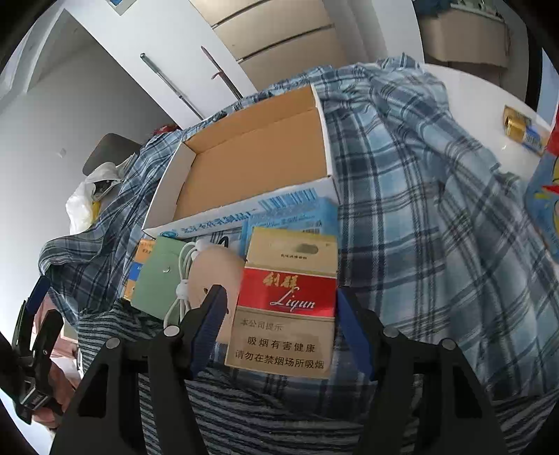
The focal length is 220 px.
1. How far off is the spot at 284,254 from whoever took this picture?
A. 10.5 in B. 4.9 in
B.
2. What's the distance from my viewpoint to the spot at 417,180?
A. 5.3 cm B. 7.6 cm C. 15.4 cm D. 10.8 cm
C.
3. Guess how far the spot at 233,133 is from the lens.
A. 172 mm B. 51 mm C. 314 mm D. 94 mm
C.
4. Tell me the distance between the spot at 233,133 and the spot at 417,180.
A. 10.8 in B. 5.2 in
A.
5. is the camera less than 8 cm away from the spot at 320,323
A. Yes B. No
B.
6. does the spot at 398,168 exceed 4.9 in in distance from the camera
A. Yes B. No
A.
